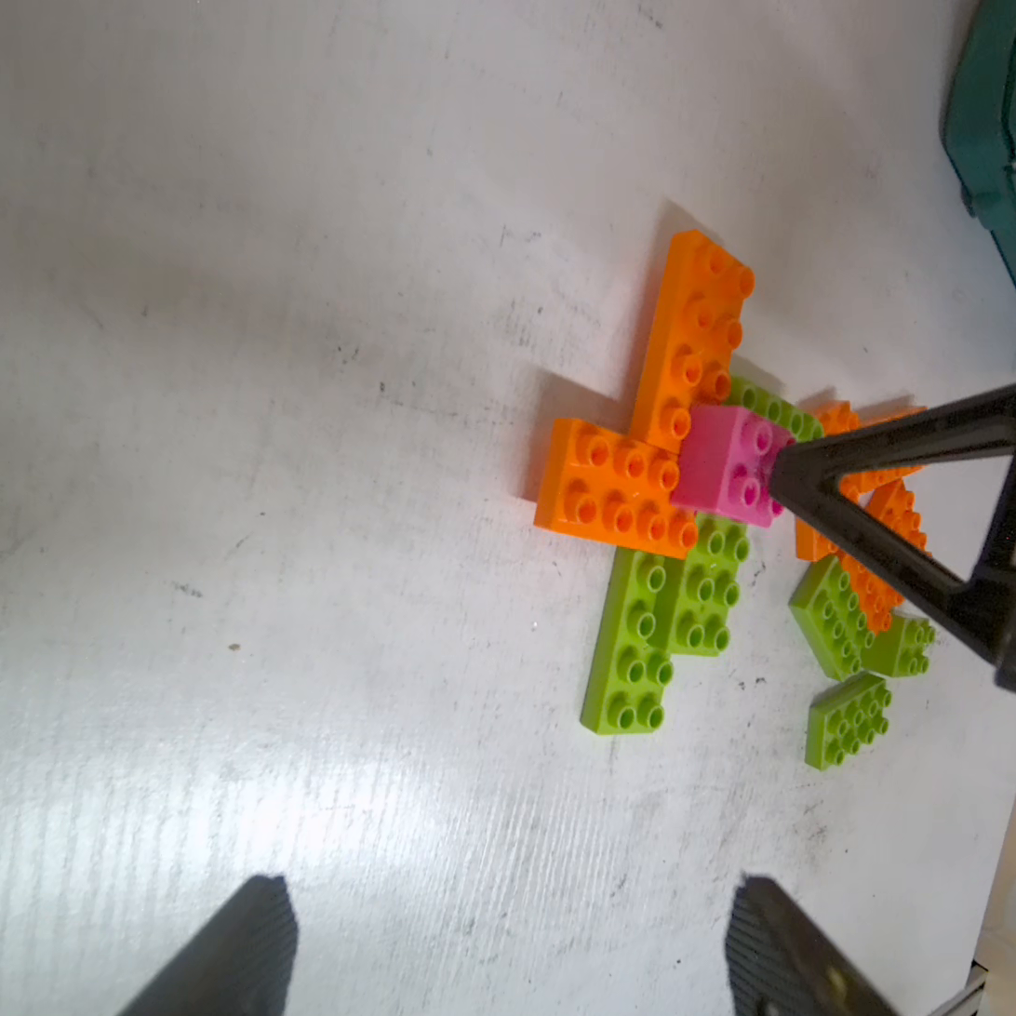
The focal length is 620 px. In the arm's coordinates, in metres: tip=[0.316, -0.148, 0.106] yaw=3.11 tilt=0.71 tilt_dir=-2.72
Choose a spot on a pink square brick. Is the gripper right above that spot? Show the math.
Pink square brick: at (735, 444)
Spot straight below the gripper: (301, 707)
Gap right in the image ~ 0.123 m
Gap up in the image ~ 0.064 m
Image right, in the arm's axes = (cos(yaw), sin(yaw)) = (cos(3.11), sin(3.11)) = (-1.000, 0.032)
Image up, in the arm's axes = (-sin(yaw), cos(yaw)) = (-0.032, -1.000)
Move = gap right * image right + gap up * image up = 0.123 * (-1.000, 0.032) + 0.064 * (-0.032, -1.000) = (-0.125, -0.060) m
Target = tip + move = (0.316, -0.148) + (-0.125, -0.060) = (0.191, -0.208) m
Distance to move = sqrt((-0.125)**2 + (-0.060)**2) = 0.139 m
Lined up (within 0.02 m)? 0.139 >= 0.02, so no
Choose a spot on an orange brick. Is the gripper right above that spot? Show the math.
Orange brick: at (611, 478)
Spot straight below the gripper: (301, 707)
Gap right in the image ~ 0.089 m
Gap up in the image ~ 0.055 m
Image right, in the arm's axes = (cos(yaw), sin(yaw)) = (cos(3.11), sin(3.11)) = (-1.000, 0.032)
Image up, in the arm's axes = (-sin(yaw), cos(yaw)) = (-0.032, -1.000)
Move = gap right * image right + gap up * image up = 0.089 * (-1.000, 0.032) + 0.055 * (-0.032, -1.000) = (-0.091, -0.052) m
Target = tip + move = (0.316, -0.148) + (-0.091, -0.052) = (0.225, -0.200) m
Distance to move = sqrt((-0.091)**2 + (-0.052)**2) = 0.105 m
Lined up (within 0.02 m)? 0.105 >= 0.02, so no
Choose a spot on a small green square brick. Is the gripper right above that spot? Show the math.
Small green square brick: at (847, 718)
Spot straight below the gripper: (301, 707)
Gap right in the image ~ 0.273 m
Gap up in the image ~ -0.069 m
Image right, in the arm's axes = (cos(yaw), sin(yaw)) = (cos(3.11), sin(3.11)) = (-1.000, 0.032)
Image up, in the arm's axes = (-sin(yaw), cos(yaw)) = (-0.032, -1.000)
Move = gap right * image right + gap up * image up = 0.273 * (-1.000, 0.032) + (-0.069) * (-0.032, -1.000) = (-0.271, 0.078) m
Target = tip + move = (0.316, -0.148) + (-0.271, 0.078) = (0.045, -0.070) m
Distance to move = sqrt((-0.271)**2 + 0.078**2) = 0.282 m
Lined up (within 0.02 m)? 0.282 >= 0.02, so no
